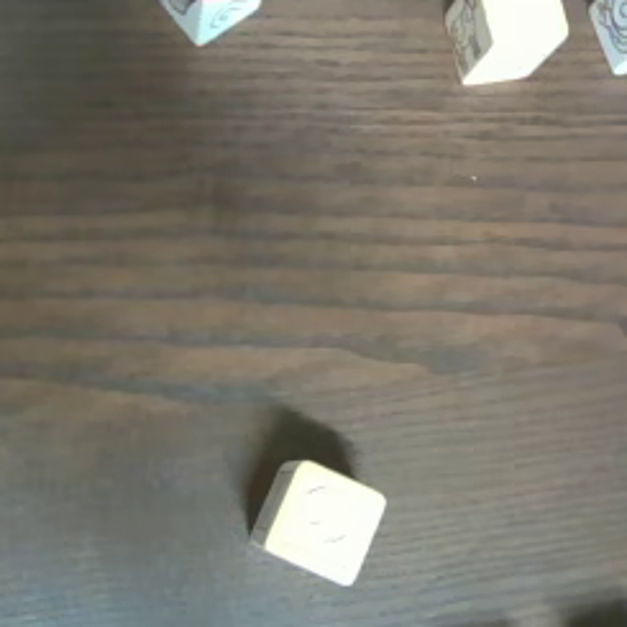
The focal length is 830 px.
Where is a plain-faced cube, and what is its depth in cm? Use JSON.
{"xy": [505, 21], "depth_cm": 28.7}
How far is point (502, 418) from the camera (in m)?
0.302
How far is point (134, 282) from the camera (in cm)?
28.4
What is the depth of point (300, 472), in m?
0.256
